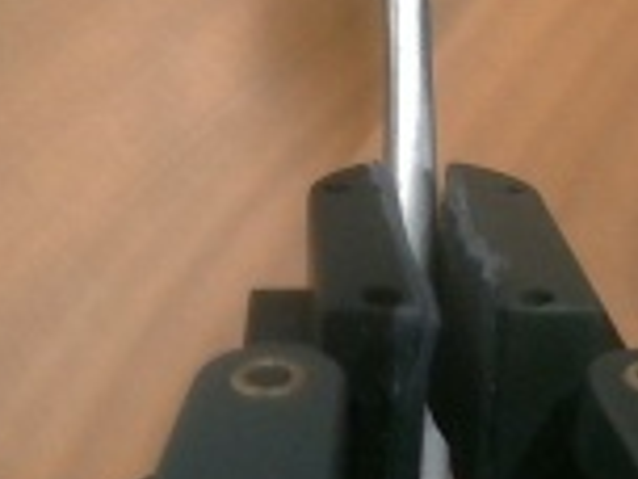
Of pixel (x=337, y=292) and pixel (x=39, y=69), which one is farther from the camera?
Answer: pixel (x=39, y=69)
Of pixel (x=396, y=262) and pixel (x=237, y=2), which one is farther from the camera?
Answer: pixel (x=237, y=2)
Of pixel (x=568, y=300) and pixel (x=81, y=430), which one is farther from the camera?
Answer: pixel (x=81, y=430)
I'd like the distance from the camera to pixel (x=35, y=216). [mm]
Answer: 129 mm
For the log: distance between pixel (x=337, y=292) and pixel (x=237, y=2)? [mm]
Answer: 70 mm
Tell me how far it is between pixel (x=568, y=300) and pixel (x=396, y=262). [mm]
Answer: 18 mm
